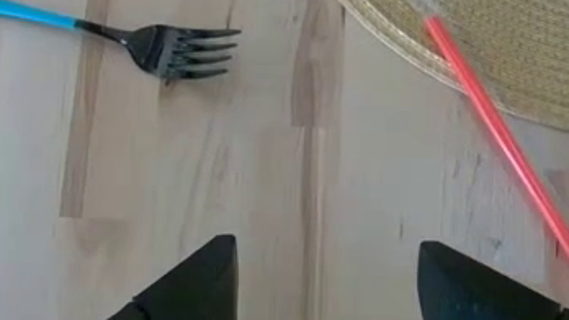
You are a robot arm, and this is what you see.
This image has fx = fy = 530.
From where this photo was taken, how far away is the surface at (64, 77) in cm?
26.4
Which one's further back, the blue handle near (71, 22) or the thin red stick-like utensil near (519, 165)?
blue handle
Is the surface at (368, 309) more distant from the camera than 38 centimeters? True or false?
false
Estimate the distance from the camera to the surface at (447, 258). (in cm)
9.5
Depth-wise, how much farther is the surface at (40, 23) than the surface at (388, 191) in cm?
3.9
